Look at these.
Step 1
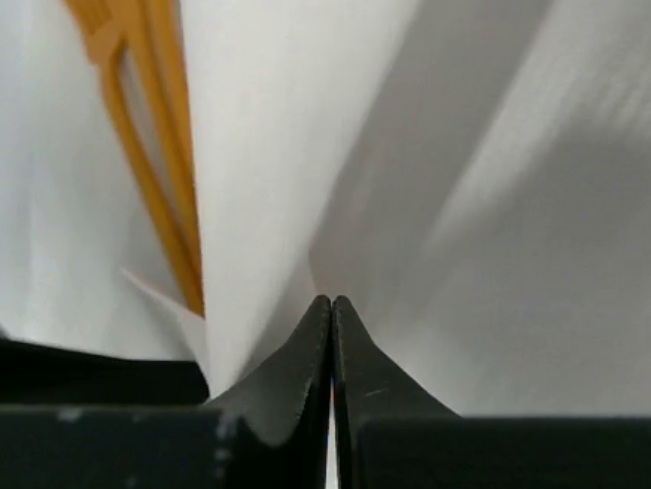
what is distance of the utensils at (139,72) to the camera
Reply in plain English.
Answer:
Its depth is about 0.191 m.
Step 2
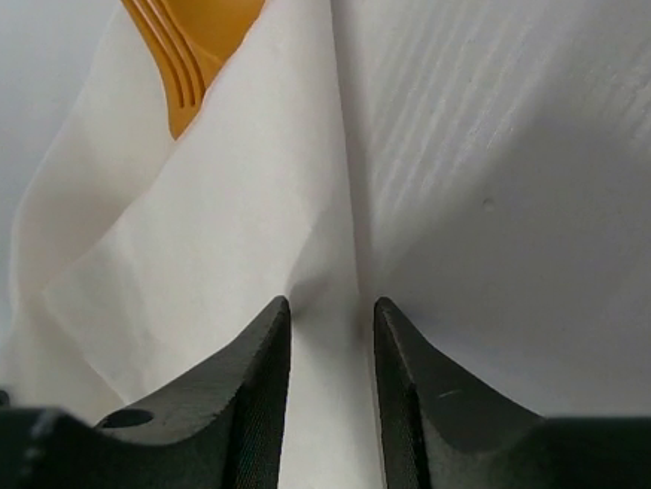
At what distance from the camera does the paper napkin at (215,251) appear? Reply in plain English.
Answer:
About 0.176 m from the camera.
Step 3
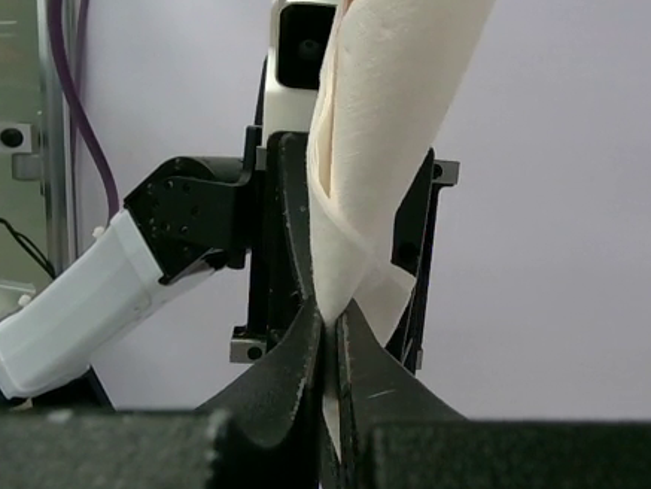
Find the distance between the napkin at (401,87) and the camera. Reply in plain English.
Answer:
The napkin at (401,87) sits about 0.107 m away.
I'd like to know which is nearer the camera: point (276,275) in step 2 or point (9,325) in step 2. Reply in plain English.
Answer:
That's point (276,275) in step 2.
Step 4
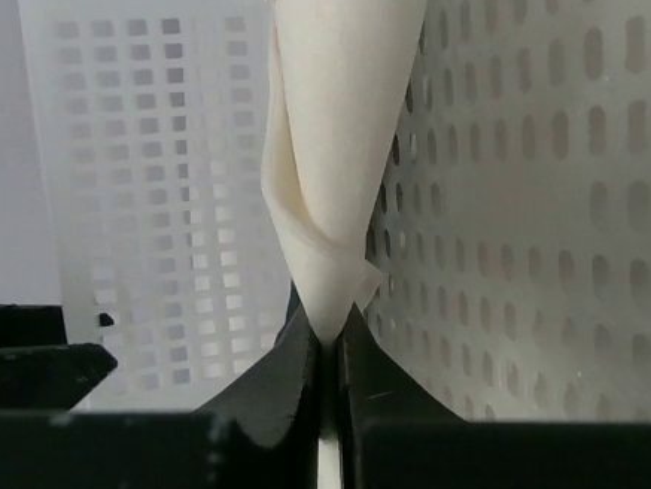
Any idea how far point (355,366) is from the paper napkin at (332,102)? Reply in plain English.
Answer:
Somewhere around 0.047 m.
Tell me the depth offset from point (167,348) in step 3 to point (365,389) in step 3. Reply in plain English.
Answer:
Roughly -0.637 m.
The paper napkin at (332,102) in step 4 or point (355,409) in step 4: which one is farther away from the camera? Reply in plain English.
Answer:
That would be the paper napkin at (332,102) in step 4.
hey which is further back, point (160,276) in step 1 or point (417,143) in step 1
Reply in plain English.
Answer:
It would be point (160,276) in step 1.
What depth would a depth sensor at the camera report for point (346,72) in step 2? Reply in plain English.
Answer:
I'd estimate 0.141 m.
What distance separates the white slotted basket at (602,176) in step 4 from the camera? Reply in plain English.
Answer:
0.113 m from the camera.
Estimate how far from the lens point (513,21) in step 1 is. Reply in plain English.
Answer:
0.127 m or so.
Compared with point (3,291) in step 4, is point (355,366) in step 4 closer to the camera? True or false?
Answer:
true
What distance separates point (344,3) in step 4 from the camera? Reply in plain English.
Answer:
About 0.100 m from the camera.
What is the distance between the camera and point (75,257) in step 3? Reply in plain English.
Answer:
It's roughly 0.720 m from the lens.
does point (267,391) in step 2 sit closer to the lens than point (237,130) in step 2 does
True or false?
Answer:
true
